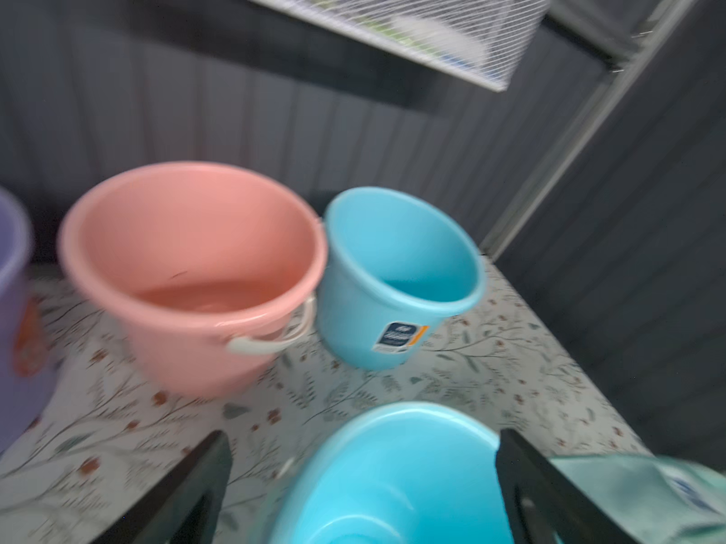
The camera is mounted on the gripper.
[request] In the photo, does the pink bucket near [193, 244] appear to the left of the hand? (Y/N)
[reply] Y.
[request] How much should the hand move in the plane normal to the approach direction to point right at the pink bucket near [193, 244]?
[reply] Left 8.1 inches, then down 2.1 inches.
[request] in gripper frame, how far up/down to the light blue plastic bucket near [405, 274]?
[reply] Down 5.6 inches.
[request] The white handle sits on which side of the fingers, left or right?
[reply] Left.
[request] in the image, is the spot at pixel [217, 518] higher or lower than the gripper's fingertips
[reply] Lower.
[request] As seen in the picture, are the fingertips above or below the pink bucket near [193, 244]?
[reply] Below.
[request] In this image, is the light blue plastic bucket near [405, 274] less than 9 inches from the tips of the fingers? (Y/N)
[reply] N.
